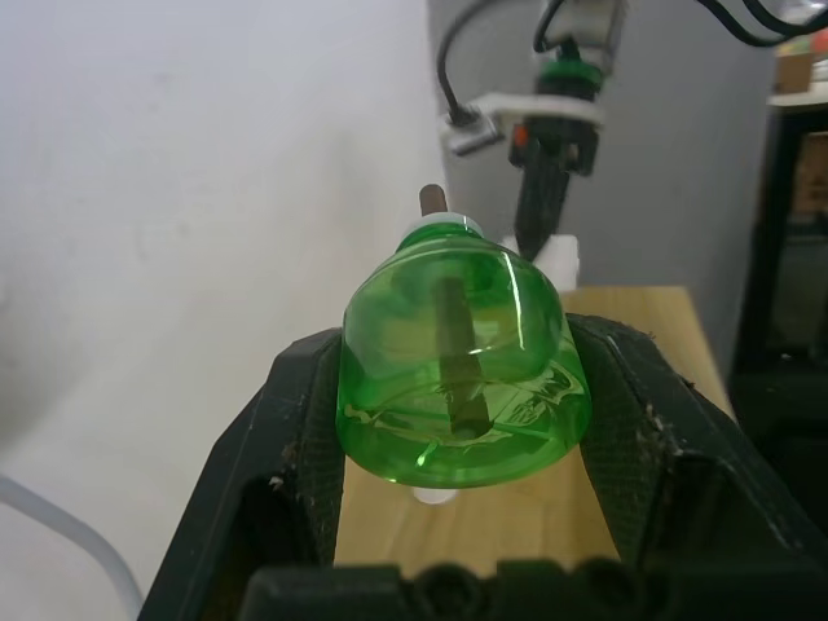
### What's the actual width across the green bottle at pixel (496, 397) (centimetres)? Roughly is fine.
It's about 4 centimetres across.

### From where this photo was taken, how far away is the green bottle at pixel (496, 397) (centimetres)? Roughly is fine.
Close to 8 centimetres.

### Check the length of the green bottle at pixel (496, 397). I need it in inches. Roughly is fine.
2 inches or so.

